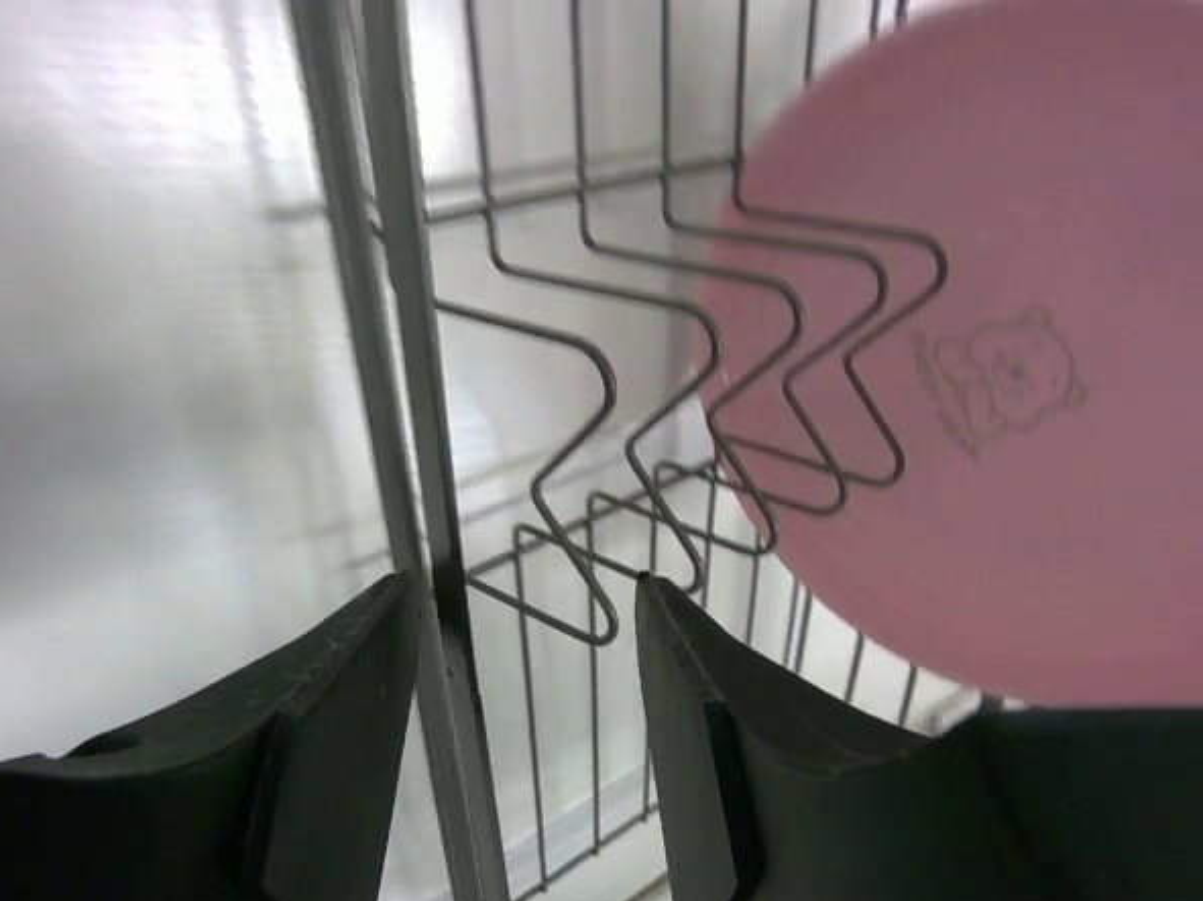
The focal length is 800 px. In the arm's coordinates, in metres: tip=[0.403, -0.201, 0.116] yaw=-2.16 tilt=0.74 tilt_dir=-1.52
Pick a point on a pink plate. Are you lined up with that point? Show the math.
Pink plate: pixel (1024, 131)
Where the gripper would land, going straight down: (314, 425)
Offset right in the picture ~ 0.157 m
Offset up in the picture ~ 0.075 m
Picture right, in the arm's axes = (cos(yaw), sin(yaw)) = (cos(-2.16), sin(-2.16)) = (-0.556, -0.831)
Picture up, in the arm's axes = (-sin(yaw), cos(yaw)) = (0.831, -0.556)
Move = offset right * picture right + offset up * picture up = 0.157 * (-0.556, -0.831) + 0.075 * (0.831, -0.556) = (-0.025, -0.172) m
New position = tip + move = (0.403, -0.201) + (-0.025, -0.172) = (0.378, -0.373) m
Length of the move = sqrt((-0.025)**2 + (-0.172)**2) = 0.174 m
Lined up (within 0.02 m)? 0.174 >= 0.02, so no
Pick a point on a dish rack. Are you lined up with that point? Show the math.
Dish rack: pixel (662, 472)
Where the gripper would land, going straight down: (314, 425)
Offset right in the picture ~ 0.137 m
Offset up in the picture ~ -0.054 m
Picture right, in the arm's axes = (cos(yaw), sin(yaw)) = (cos(-2.16), sin(-2.16)) = (-0.556, -0.831)
Picture up, in the arm's axes = (-sin(yaw), cos(yaw)) = (0.831, -0.556)
Move = offset right * picture right + offset up * picture up = 0.137 * (-0.556, -0.831) + (-0.054) * (0.831, -0.556) = (-0.121, -0.084) m
New position = tip + move = (0.403, -0.201) + (-0.121, -0.084) = (0.282, -0.285) m
Length of the move = sqrt((-0.121)**2 + (-0.084)**2) = 0.147 m
Lined up (within 0.02 m)? 0.147 >= 0.02, so no
